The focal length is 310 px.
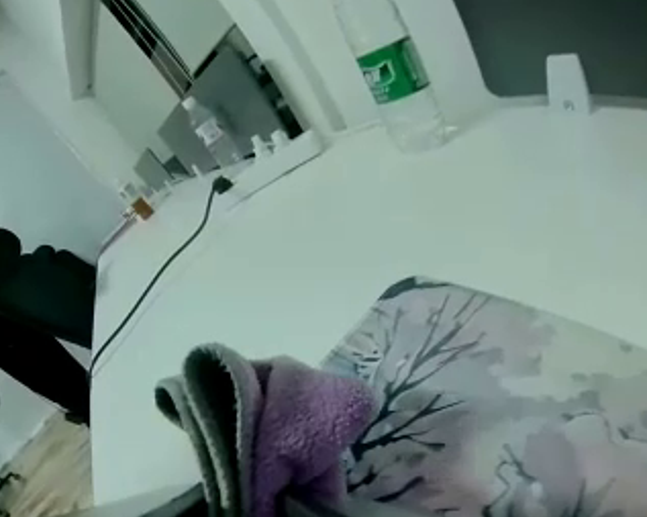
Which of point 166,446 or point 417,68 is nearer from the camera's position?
point 166,446

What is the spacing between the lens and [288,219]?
392 millimetres

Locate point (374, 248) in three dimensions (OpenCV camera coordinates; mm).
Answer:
(42, -9, 260)

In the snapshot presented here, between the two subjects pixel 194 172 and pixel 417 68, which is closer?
pixel 417 68

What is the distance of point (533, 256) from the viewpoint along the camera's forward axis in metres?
0.181

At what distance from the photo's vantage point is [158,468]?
16.2cm

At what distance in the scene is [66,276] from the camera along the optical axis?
0.832 m

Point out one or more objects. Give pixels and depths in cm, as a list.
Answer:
- folded purple cloth (286,415): 8.8 cm

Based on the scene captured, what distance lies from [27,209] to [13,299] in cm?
206.9

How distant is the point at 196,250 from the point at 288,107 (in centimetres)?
42.4

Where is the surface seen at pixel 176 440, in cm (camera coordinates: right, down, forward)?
(-10.3, 12.9, 17.8)

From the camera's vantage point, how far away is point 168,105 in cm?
145.8

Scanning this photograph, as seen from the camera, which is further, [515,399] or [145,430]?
[145,430]

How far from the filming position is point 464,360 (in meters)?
0.148

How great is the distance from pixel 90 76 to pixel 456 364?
2.631 m

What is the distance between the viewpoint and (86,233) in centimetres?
212.1

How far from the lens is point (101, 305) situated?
1.932 ft

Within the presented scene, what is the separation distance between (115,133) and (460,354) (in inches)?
111.43
